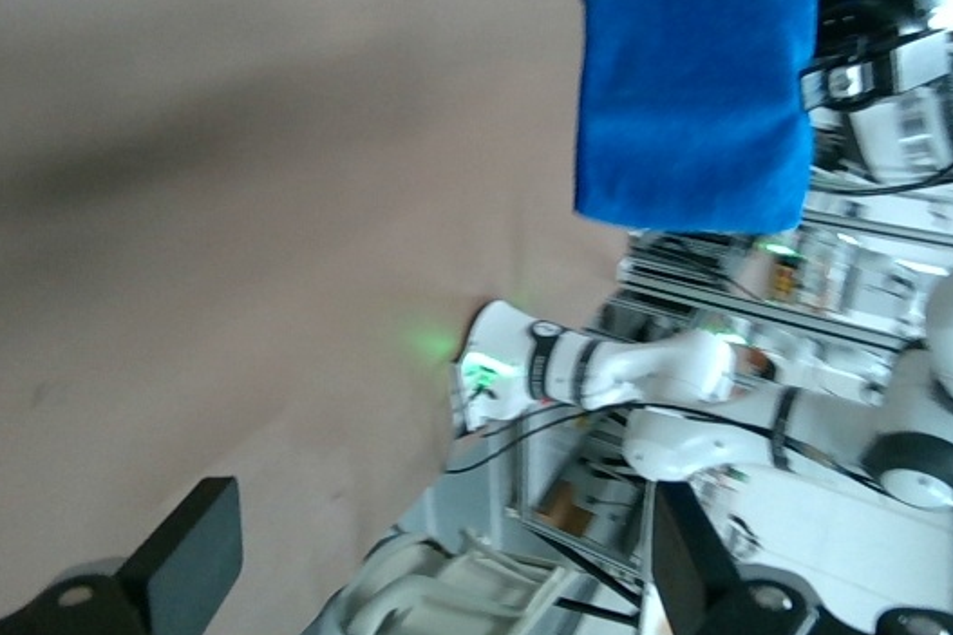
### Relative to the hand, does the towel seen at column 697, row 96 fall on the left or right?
Right.

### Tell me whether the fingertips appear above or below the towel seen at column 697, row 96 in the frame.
Below.

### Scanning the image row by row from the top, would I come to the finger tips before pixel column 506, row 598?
Yes.

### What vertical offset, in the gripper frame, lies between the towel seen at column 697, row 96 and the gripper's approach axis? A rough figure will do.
12 centimetres up.

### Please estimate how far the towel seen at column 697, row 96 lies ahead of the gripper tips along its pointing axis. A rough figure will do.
17 centimetres.

